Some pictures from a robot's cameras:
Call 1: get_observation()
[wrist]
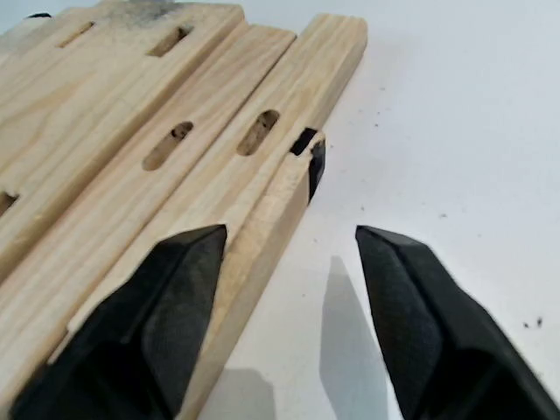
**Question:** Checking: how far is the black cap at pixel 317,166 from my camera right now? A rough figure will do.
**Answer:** 0.13 metres.

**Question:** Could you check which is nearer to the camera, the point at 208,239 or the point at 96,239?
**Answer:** The point at 208,239.

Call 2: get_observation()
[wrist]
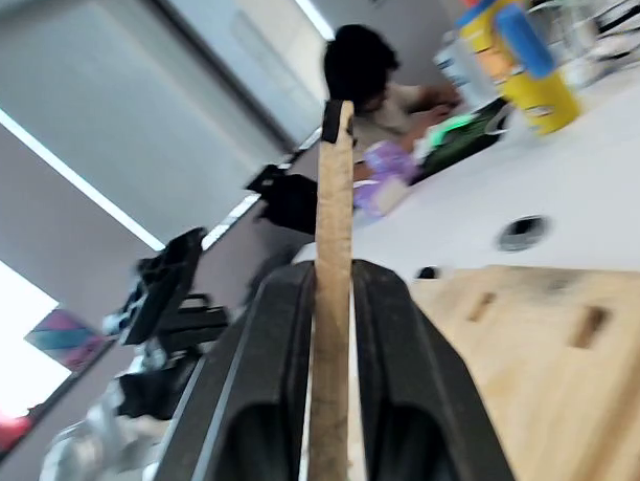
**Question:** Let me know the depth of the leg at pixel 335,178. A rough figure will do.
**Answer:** 0.11 metres.

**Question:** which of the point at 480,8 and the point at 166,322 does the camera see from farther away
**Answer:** The point at 480,8.

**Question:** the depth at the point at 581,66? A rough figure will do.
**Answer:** 0.52 metres.

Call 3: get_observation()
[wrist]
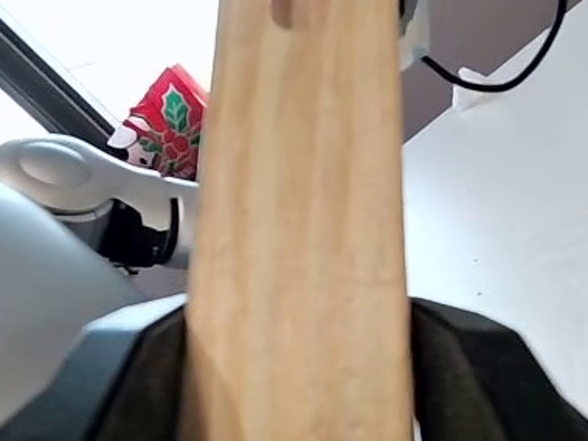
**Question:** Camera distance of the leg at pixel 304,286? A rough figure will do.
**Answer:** 0.09 metres.

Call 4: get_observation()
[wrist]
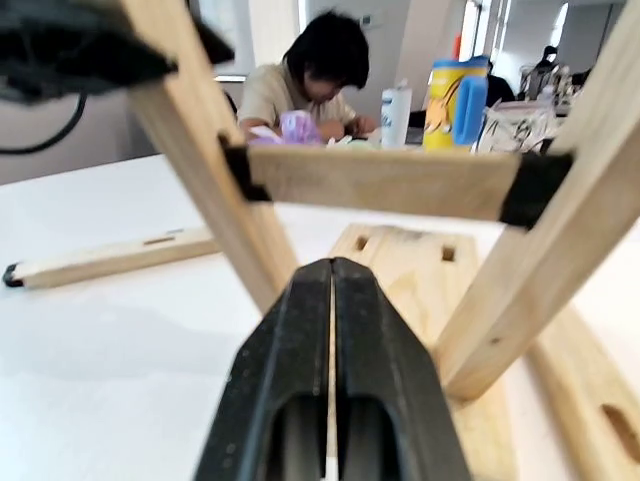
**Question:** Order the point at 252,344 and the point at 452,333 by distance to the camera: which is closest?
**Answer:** The point at 252,344.

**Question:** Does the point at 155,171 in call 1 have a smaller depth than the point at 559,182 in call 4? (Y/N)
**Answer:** N.

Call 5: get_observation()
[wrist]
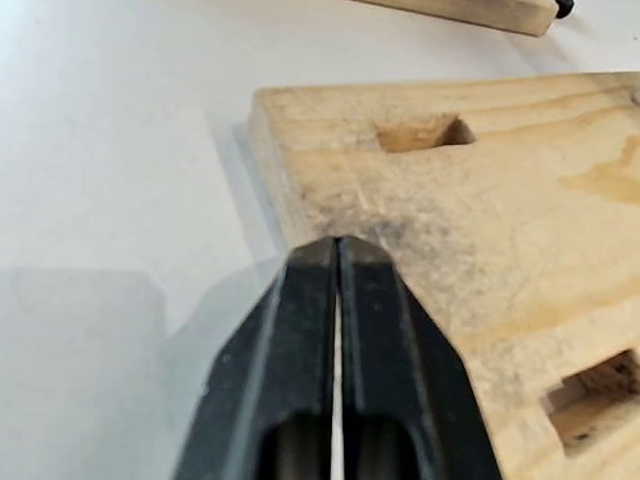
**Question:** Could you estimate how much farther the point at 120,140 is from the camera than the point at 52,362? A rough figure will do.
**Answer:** 0.04 metres.

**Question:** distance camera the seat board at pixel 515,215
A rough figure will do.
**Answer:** 0.12 metres.

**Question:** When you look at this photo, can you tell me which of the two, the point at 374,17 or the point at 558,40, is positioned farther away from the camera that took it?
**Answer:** The point at 558,40.

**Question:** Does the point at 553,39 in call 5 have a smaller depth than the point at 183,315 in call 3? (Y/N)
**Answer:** N.

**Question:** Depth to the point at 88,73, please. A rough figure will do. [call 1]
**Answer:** 0.15 metres.

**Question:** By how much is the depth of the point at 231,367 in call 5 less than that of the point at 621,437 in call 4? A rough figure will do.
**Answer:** 0.07 metres.

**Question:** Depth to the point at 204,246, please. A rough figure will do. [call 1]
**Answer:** 0.08 metres.

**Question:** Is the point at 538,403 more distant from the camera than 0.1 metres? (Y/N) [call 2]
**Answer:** Y.

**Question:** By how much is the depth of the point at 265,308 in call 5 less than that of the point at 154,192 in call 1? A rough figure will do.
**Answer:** 0.04 metres.

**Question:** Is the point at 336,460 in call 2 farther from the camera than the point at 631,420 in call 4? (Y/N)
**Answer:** N.

